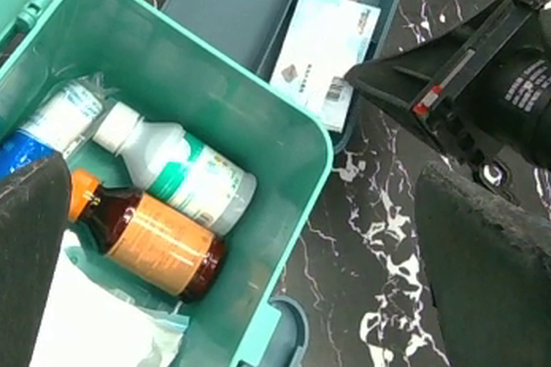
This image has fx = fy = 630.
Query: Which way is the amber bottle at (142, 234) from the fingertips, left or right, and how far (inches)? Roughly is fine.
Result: About 2 inches left.
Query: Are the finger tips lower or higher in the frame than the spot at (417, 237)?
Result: The finger tips are higher in the frame.
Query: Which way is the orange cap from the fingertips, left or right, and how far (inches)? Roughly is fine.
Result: About 4 inches left.
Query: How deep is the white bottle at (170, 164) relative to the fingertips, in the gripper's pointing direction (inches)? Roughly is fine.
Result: That'd be 5 inches.
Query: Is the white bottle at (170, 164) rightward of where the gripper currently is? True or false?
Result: False
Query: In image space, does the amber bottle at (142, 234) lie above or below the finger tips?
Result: The amber bottle at (142, 234) appears below the finger tips in the 2D image.
